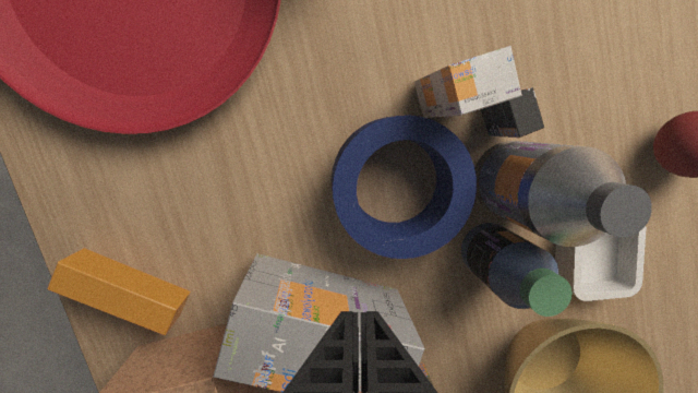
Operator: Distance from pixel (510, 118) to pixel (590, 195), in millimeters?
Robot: 91
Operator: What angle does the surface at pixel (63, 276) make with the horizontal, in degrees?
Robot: 0
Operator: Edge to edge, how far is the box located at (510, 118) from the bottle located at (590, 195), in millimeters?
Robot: 9
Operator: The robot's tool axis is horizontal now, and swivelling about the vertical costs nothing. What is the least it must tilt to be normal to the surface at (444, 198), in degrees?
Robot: 0
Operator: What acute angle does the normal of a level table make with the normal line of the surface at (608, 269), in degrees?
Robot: 0
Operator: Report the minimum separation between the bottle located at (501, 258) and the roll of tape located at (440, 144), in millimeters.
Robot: 29
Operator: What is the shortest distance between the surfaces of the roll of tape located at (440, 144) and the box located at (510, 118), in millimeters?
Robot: 36
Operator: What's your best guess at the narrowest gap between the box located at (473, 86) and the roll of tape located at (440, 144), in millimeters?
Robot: 4
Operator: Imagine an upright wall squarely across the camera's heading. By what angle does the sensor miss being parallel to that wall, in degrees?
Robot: 79
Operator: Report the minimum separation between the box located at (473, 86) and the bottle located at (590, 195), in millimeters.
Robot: 44
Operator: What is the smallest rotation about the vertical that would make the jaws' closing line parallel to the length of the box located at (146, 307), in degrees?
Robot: 27
